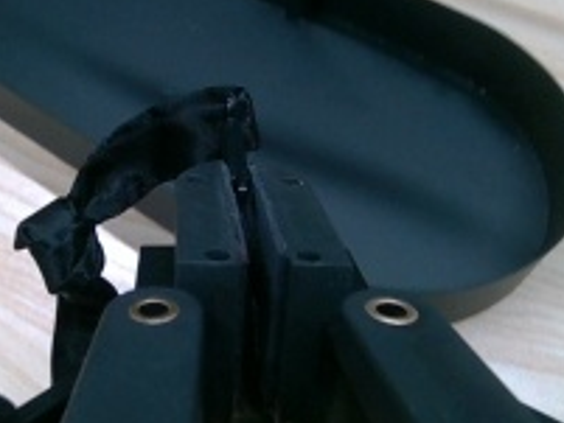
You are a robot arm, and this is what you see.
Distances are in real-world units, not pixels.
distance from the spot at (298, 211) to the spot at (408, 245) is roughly 15 centimeters
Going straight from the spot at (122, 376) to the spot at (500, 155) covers 24 centimeters.
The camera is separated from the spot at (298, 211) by 9 centimeters.
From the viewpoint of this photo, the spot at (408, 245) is 24 centimeters away.
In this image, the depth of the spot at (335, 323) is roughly 8 centimeters.
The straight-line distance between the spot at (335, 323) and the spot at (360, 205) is 17 centimeters.
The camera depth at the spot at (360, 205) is 25 centimeters.
